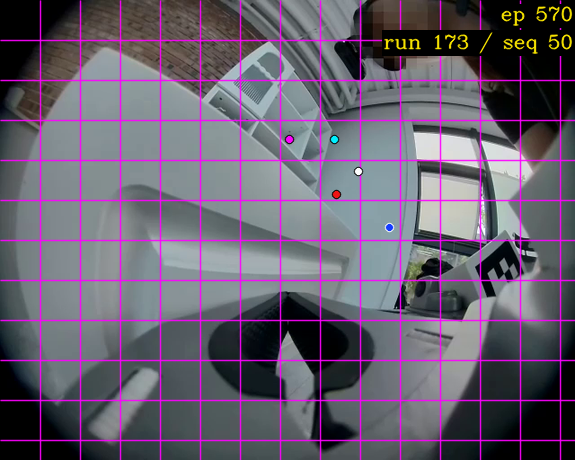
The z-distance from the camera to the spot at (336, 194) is 1.385 meters.
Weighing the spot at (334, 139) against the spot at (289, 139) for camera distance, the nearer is the spot at (289, 139).
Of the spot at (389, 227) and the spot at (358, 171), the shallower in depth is the spot at (389, 227).
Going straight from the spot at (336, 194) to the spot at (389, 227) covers 0.629 meters.
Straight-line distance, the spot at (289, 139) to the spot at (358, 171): 0.792 meters.
